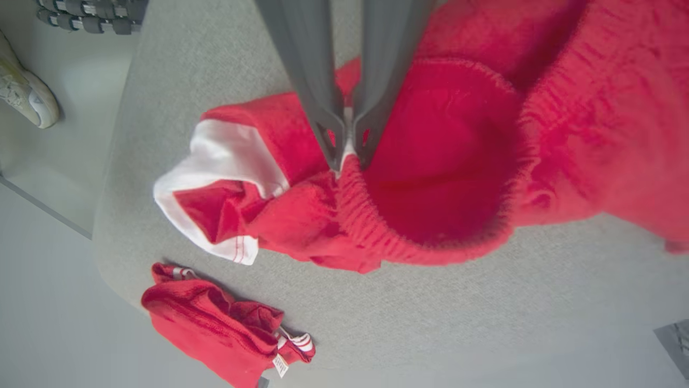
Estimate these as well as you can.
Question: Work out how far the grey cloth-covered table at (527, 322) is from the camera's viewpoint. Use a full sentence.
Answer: The camera is separated from the grey cloth-covered table at (527, 322) by 21.8 cm.

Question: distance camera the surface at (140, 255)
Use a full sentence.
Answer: The camera sees the surface at (140, 255) at a depth of 28.4 cm.

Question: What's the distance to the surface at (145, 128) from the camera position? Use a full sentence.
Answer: The distance between the lens and the surface at (145, 128) is 19.5 cm.

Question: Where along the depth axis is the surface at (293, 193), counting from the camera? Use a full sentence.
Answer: Looking through the camera, the surface at (293, 193) is about 12.2 cm away.

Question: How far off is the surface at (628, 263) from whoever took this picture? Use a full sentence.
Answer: The surface at (628, 263) appears at a camera distance of 16.6 cm.

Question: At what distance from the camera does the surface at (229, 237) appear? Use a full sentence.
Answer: The camera is separated from the surface at (229, 237) by 17.7 cm.

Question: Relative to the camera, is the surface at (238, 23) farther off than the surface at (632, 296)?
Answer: No.

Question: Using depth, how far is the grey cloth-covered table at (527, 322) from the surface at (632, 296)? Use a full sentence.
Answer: The estimated distance from the surface at (632, 296) to the grey cloth-covered table at (527, 322) is 7.6 cm.

